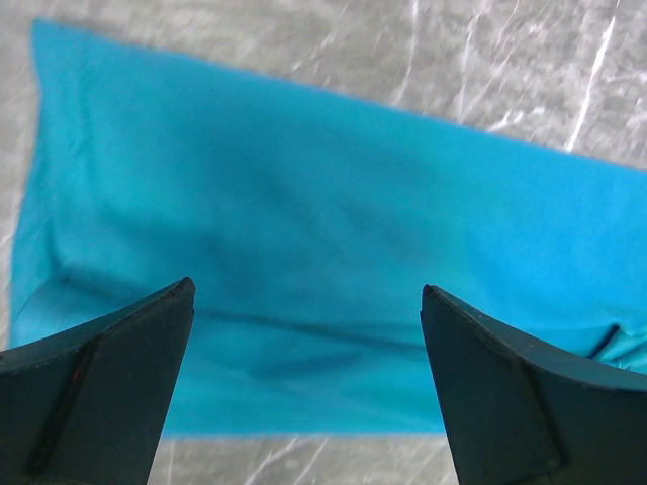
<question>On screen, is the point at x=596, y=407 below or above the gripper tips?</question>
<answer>In the photo, the point at x=596, y=407 is below the gripper tips.</answer>
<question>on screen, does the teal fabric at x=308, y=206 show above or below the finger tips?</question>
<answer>In the image, the teal fabric at x=308, y=206 is above the finger tips.</answer>
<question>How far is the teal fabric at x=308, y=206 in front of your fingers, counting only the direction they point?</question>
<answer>It's 6.6 cm.</answer>
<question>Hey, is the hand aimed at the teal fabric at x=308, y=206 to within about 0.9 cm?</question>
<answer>no</answer>
